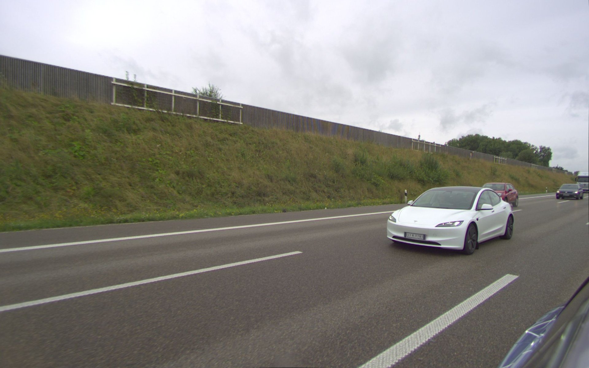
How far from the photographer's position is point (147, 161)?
1748cm

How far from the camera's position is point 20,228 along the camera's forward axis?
944 cm

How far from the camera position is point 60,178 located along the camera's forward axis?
44.6 ft

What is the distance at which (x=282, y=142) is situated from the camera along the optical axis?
91.4ft

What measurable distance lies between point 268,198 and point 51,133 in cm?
1195

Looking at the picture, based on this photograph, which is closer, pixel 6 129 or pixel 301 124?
pixel 6 129

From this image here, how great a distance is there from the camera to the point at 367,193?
83.5 feet

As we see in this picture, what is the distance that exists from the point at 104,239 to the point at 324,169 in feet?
67.8

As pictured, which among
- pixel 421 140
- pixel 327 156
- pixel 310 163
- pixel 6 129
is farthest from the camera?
pixel 421 140

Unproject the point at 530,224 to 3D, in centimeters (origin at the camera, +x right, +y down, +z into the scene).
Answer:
(864, 153, 1097)

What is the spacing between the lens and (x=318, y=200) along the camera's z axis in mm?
21525

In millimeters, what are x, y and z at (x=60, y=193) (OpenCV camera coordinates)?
(-9647, 532, 12770)

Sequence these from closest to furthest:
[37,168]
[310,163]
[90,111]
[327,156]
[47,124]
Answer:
1. [37,168]
2. [47,124]
3. [90,111]
4. [310,163]
5. [327,156]

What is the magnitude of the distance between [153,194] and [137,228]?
21.7 feet

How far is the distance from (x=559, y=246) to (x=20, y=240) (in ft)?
42.3

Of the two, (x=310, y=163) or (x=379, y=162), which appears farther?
(x=379, y=162)

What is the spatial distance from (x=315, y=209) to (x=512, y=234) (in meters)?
9.20

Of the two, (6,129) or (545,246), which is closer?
(545,246)

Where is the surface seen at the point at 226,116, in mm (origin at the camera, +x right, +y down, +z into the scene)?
(-5739, -5517, 27150)

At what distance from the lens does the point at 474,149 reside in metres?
66.3

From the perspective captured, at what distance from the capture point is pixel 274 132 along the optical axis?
93.1 feet

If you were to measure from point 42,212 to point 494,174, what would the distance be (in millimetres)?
67516

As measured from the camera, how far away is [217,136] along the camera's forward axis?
2321 centimetres
